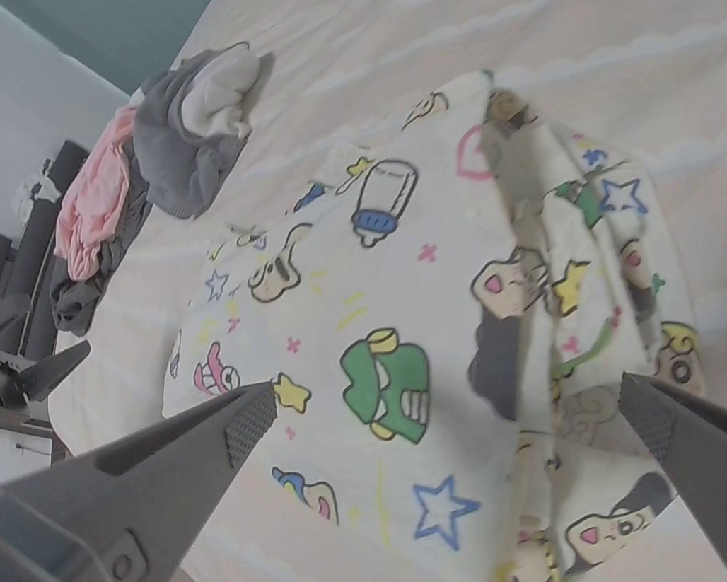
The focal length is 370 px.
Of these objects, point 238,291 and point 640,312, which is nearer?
point 640,312

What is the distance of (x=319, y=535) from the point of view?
0.199 metres

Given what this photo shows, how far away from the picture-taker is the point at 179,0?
136.4 cm

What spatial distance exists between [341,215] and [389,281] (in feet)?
0.140

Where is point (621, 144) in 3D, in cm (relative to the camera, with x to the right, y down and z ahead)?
(12.6, -6.8, 14.1)

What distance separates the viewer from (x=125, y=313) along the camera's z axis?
18.78 inches

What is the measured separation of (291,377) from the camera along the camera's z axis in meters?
0.178

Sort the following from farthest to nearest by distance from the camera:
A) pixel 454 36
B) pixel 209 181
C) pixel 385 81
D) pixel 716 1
pixel 209 181 > pixel 385 81 > pixel 454 36 > pixel 716 1

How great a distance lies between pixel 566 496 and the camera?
111 millimetres

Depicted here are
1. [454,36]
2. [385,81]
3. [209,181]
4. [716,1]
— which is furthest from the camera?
[209,181]

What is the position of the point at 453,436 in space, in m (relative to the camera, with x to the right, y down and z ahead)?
(0.028, 0.049, 0.118)

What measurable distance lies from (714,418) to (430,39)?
0.301m

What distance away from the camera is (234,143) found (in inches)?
15.20

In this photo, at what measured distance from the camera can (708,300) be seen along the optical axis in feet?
0.357

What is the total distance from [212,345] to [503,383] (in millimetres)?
158

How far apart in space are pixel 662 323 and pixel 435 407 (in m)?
0.094

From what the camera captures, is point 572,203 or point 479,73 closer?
point 572,203

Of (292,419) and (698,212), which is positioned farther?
(292,419)

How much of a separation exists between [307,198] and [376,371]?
5.58 inches

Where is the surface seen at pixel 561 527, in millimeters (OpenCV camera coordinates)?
(65, 89, 113)

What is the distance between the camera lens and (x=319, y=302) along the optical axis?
16.8cm

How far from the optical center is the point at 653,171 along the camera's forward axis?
0.130 meters

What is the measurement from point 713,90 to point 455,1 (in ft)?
0.730
